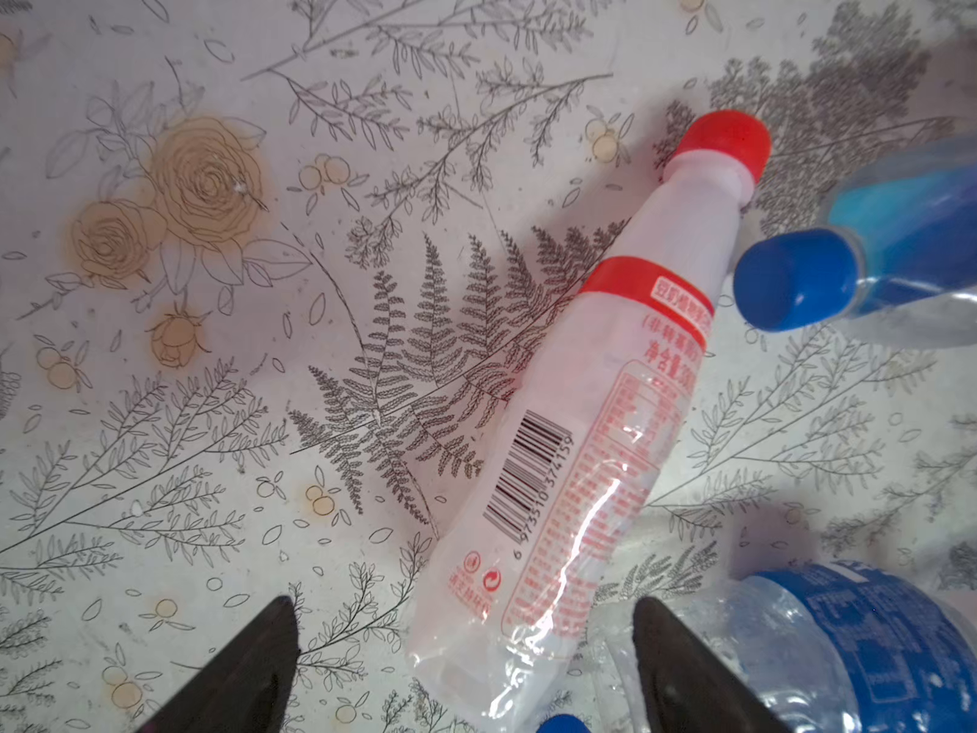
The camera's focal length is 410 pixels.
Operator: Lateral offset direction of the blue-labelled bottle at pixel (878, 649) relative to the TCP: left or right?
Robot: right
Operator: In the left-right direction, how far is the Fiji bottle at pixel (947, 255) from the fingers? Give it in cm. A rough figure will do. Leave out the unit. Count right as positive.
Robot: +15
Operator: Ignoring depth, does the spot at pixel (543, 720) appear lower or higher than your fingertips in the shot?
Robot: Lower.
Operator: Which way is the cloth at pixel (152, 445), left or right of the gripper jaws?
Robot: left
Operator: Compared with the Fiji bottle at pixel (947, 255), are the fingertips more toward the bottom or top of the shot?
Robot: Bottom.
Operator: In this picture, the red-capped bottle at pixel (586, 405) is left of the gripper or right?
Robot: right
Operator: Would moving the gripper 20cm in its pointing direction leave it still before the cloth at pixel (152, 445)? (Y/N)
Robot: N.
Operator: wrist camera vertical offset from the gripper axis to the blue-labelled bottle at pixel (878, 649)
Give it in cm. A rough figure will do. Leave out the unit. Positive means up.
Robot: -5
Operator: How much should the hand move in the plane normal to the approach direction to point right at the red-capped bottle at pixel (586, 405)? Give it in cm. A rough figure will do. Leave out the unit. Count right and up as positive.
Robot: +3, +3
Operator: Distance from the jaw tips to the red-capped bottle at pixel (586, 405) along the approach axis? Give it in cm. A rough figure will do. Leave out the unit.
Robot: 4
